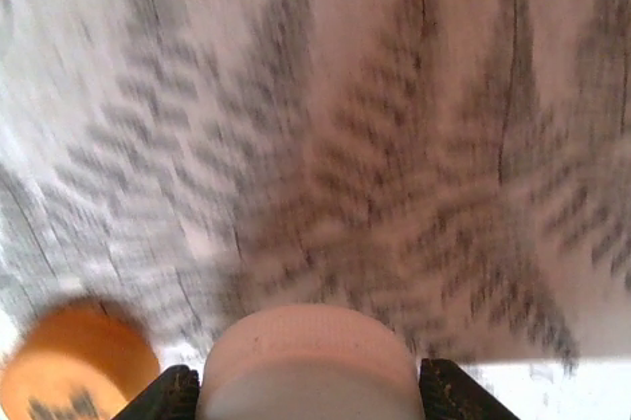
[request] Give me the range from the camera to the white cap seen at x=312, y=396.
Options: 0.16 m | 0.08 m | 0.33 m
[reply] 0.08 m
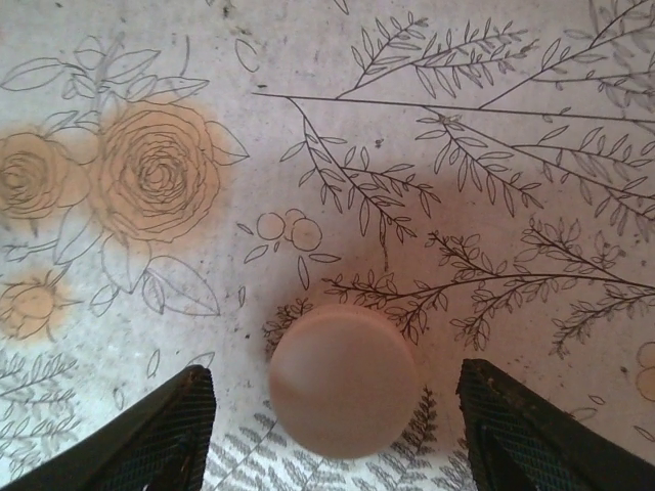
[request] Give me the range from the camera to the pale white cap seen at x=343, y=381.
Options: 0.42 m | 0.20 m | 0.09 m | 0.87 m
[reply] 0.09 m
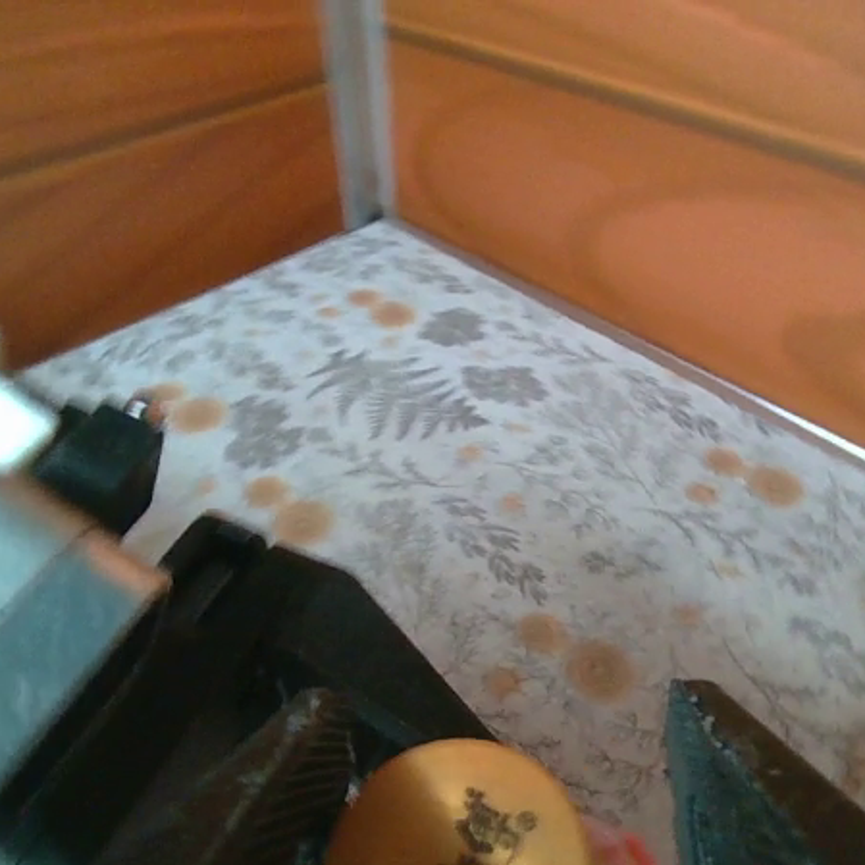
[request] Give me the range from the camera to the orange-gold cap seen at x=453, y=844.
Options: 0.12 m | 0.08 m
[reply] 0.08 m
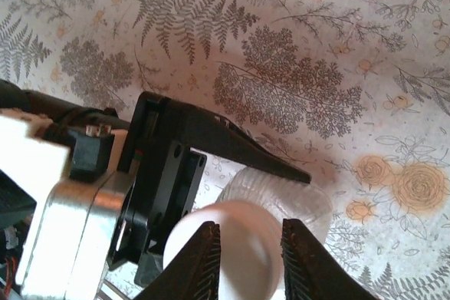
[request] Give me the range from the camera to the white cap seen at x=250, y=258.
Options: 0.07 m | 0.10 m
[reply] 0.10 m
